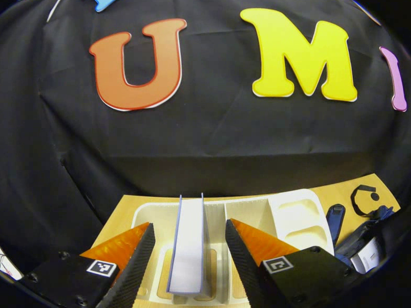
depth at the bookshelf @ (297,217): 25 centimeters
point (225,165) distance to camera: 47 centimeters
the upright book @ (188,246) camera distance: 16 centimeters
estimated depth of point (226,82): 38 centimeters
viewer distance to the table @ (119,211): 49 centimeters
